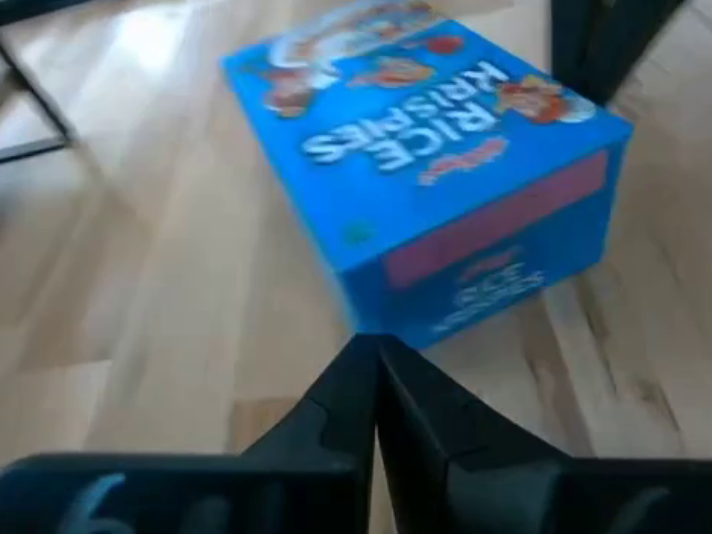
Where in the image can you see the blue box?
[430, 155]

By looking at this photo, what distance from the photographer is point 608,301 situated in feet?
0.433

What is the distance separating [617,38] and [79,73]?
32.6 cm

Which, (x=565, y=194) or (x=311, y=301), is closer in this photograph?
(x=565, y=194)

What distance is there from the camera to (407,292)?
0.372ft

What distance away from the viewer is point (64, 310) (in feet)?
0.576

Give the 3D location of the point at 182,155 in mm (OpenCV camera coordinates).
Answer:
(-81, -52, 226)

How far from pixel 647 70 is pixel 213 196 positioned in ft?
0.575

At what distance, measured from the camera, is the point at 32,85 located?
9.36 inches

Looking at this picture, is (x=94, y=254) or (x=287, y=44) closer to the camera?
(x=287, y=44)

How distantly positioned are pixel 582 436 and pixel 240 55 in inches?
6.18

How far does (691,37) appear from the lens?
7.81 inches

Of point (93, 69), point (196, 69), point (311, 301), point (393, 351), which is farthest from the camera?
point (93, 69)

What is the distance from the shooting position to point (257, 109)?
0.483ft

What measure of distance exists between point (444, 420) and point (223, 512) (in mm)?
39

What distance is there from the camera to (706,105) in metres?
0.172

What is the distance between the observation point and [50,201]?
22.7cm

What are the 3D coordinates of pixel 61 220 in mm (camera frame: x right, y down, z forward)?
(-132, -21, 214)
